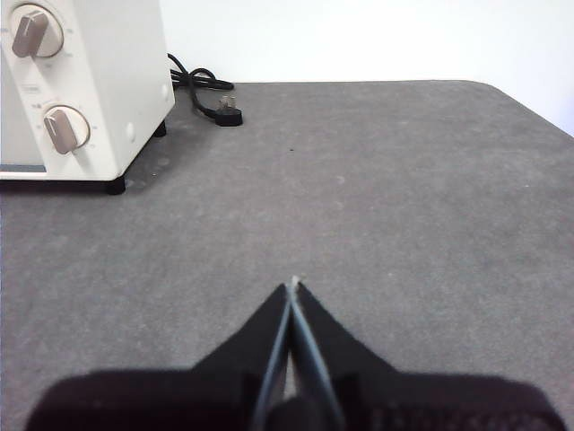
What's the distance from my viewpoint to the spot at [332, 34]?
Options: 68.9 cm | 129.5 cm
68.9 cm
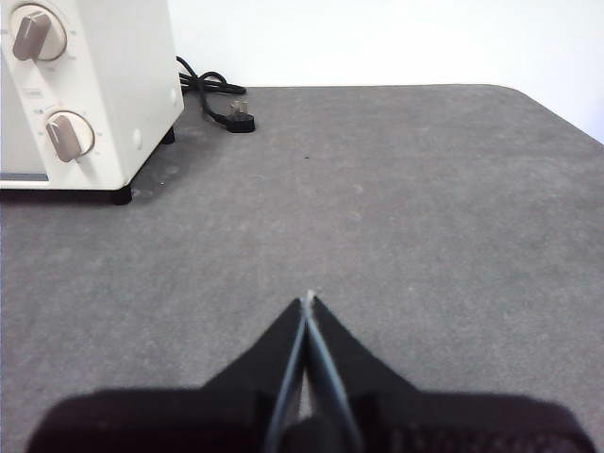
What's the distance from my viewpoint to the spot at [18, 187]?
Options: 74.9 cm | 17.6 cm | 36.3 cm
36.3 cm
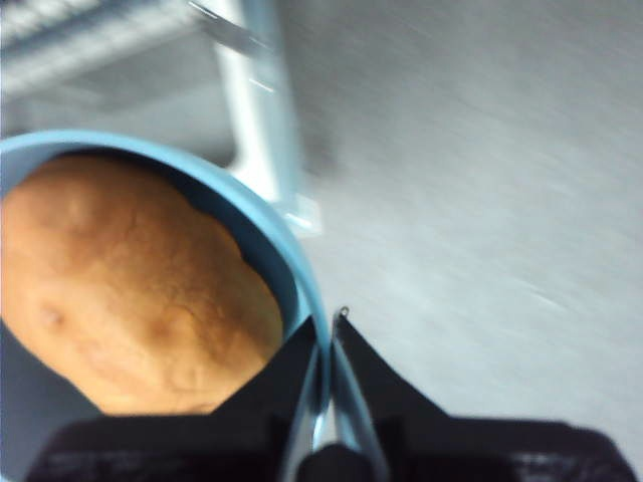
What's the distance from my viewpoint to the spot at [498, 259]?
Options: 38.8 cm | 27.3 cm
27.3 cm
